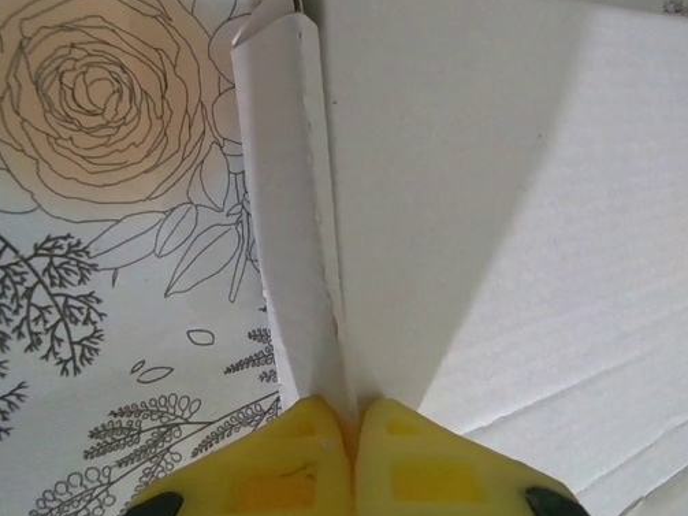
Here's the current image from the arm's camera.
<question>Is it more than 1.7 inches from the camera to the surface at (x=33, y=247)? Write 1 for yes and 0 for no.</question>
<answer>1</answer>
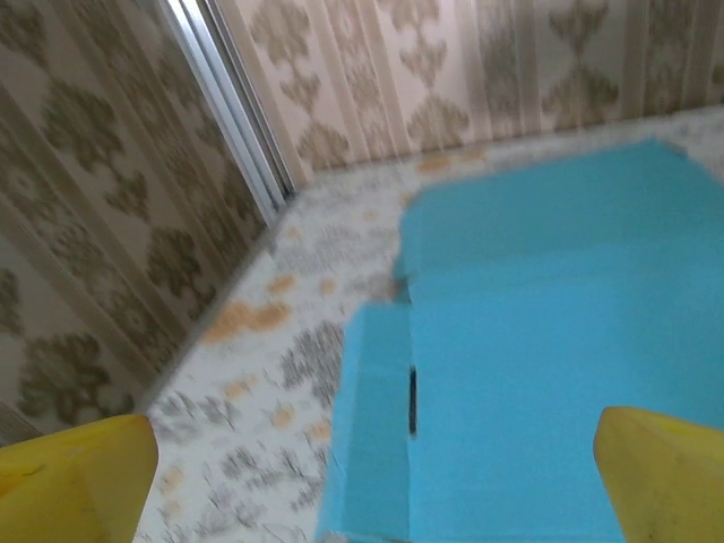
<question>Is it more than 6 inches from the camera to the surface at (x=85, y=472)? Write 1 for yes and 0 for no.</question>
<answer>0</answer>
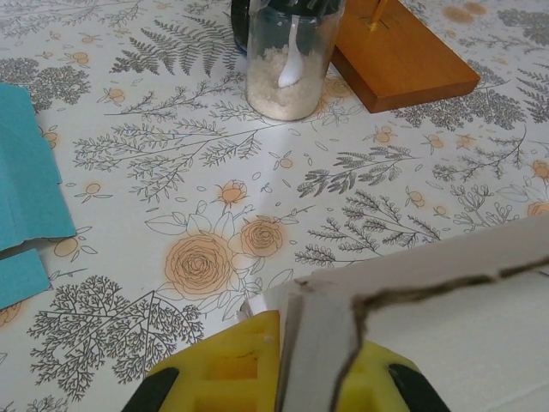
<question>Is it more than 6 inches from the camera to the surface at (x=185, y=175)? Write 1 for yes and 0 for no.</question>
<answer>1</answer>
